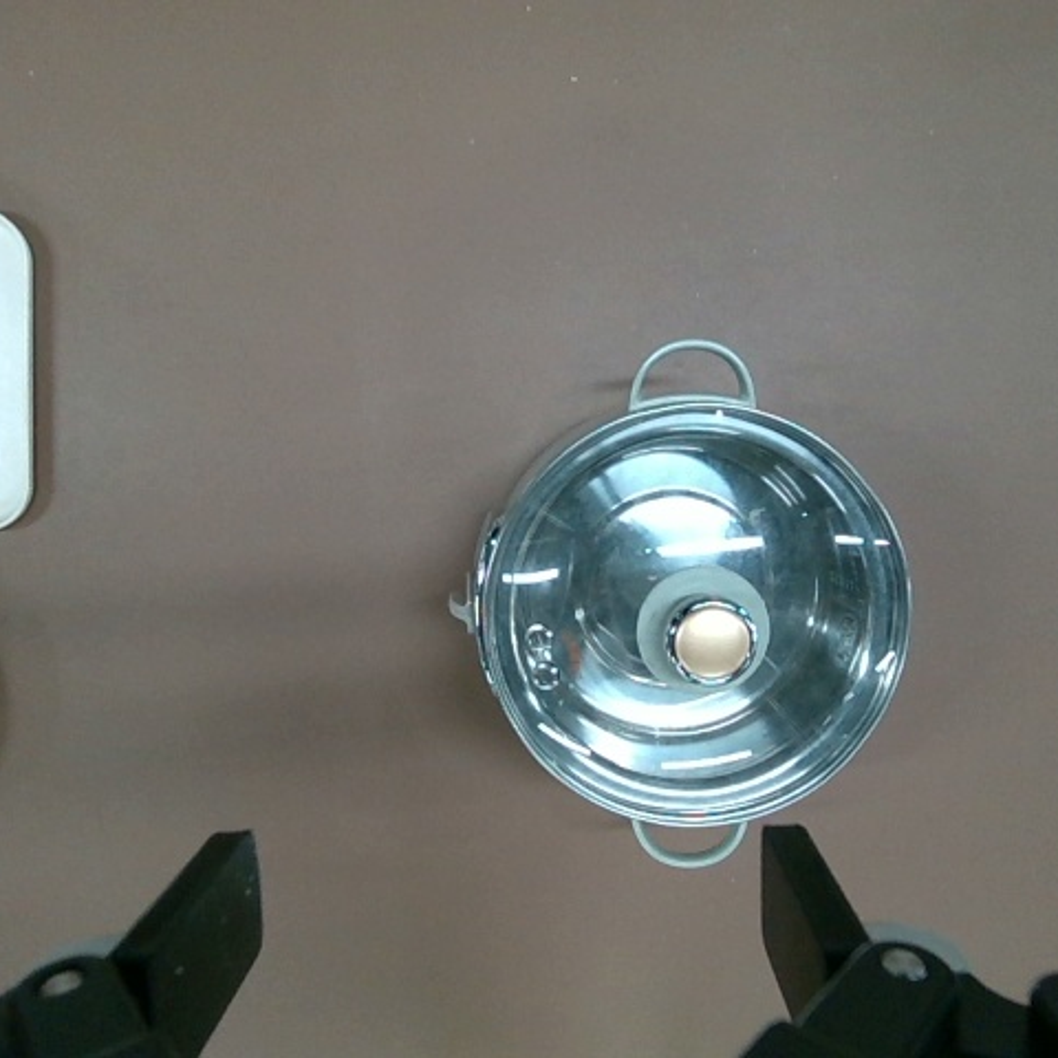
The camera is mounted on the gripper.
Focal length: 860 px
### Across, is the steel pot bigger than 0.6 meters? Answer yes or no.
No

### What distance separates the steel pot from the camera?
About 0.437 meters

